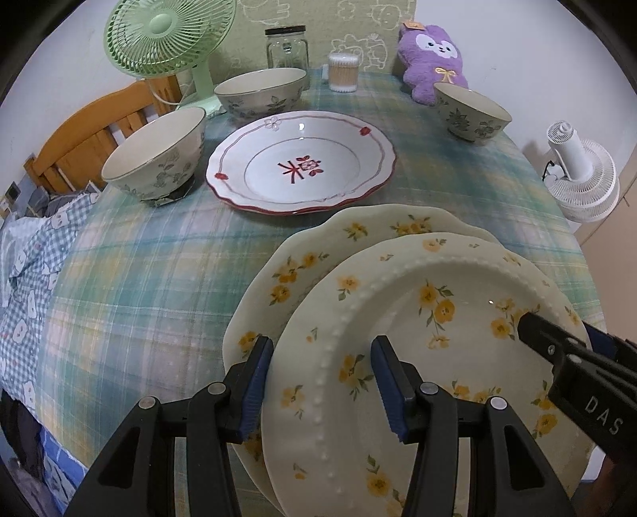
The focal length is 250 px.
the point at column 492, row 166 depth value:
250 millimeters
greater camera distance (the point at column 308, row 112, the point at column 415, row 107):
the point at column 415, row 107
beaded yellow-flower plate (x, y):
column 430, row 358
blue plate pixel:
blue plate not visible
scalloped yellow-flower plate pixel:
column 318, row 254
plaid tablecloth visible:
yes
